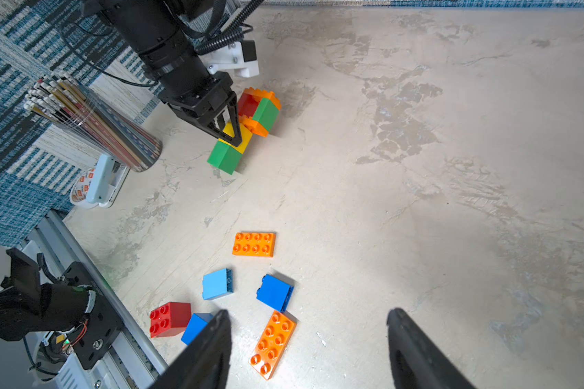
open gripper how much for the orange brick @ (x=280, y=328) in inches? Answer: 1.3
Is the breadth of the blue brick @ (x=275, y=291) smaller than 3.3 inches? Answer: yes
Find the distance between the orange brick @ (x=280, y=328) and the camera. In inches, please. Answer: 11.4
